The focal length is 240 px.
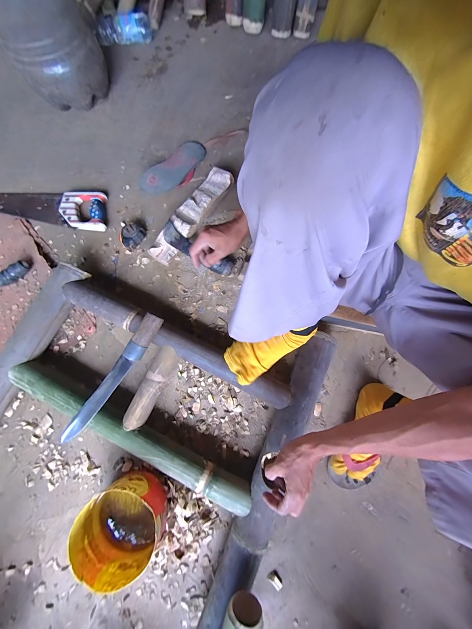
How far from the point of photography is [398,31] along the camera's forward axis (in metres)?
0.144

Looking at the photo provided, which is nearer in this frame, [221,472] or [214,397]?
[221,472]

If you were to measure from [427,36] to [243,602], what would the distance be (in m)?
0.684

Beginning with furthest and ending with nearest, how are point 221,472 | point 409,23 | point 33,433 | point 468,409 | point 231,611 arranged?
1. point 33,433
2. point 221,472
3. point 231,611
4. point 468,409
5. point 409,23

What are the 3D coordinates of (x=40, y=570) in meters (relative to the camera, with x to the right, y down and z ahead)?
(-0.388, 0.506, 0.487)

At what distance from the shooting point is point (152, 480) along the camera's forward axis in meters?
0.510

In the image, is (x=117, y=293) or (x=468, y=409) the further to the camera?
(x=117, y=293)

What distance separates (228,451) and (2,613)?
20.09 inches

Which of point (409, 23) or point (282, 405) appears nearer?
point (409, 23)

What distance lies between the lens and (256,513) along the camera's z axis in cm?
45.7

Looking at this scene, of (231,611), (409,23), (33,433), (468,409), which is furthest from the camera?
(33,433)

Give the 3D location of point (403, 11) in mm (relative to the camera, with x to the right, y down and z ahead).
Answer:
(99, -178, 136)

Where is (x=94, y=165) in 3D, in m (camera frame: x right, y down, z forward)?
(-0.422, -0.444, 0.703)

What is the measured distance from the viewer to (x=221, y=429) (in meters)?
0.556

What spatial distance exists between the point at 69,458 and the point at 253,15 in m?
1.315

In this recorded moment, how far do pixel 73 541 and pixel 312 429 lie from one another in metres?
0.500

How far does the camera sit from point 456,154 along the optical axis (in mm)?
170

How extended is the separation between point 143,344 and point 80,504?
1.192ft

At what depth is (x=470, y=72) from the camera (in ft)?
0.456

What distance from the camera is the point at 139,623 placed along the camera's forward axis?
46.5 cm

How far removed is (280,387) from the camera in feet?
1.717

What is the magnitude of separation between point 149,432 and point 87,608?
12.98 inches

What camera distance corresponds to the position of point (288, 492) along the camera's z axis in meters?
0.370
